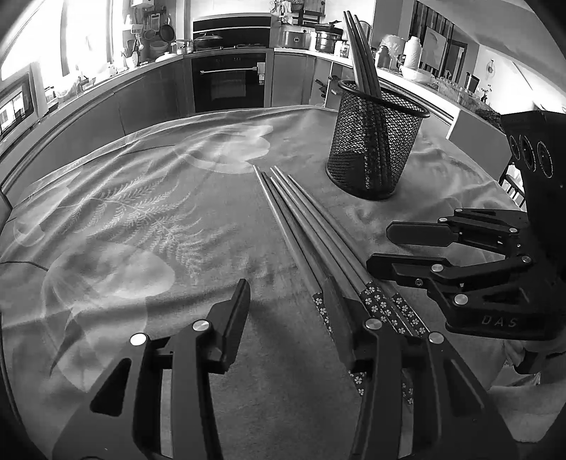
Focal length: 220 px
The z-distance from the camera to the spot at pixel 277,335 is 11.5 cm.
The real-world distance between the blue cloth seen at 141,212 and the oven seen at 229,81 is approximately 227.7 cm.
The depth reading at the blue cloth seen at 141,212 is 16.4 cm.
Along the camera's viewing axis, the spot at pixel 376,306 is 12.4 cm out.
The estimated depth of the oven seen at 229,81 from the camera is 182.1 cm.
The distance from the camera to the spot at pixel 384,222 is 18.1 cm.
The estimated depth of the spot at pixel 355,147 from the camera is 17.7 cm.
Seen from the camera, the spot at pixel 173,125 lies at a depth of 26.9 cm.
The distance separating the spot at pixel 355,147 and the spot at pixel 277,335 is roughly 16.1 cm.
